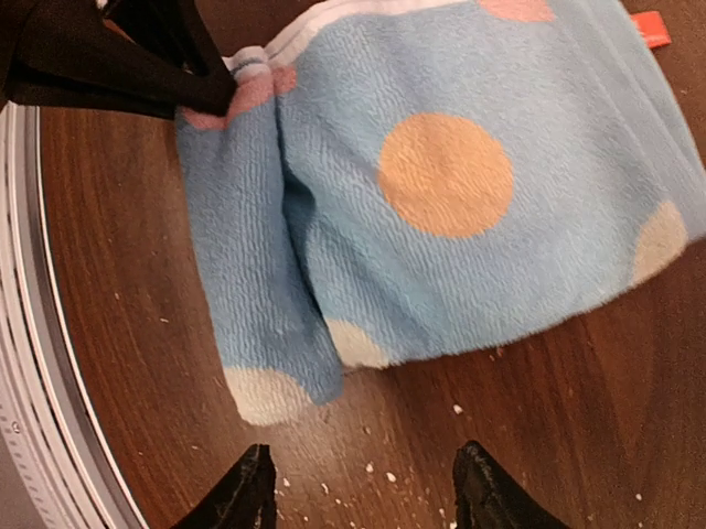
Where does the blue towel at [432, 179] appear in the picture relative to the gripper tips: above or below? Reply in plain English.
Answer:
In the picture, the blue towel at [432, 179] is above the gripper tips.
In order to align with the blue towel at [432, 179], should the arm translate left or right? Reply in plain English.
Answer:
To reach the blue towel at [432, 179], the hand has to go right.
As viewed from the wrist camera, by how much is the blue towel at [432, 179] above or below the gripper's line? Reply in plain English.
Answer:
Viewed through the wrist-mounted camera, the blue towel at [432, 179] is displaced vertically from the gripper's boresight by 2.6 inches up.
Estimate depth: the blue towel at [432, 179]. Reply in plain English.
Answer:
The distance from the camera to the blue towel at [432, 179] is 4.3 inches.
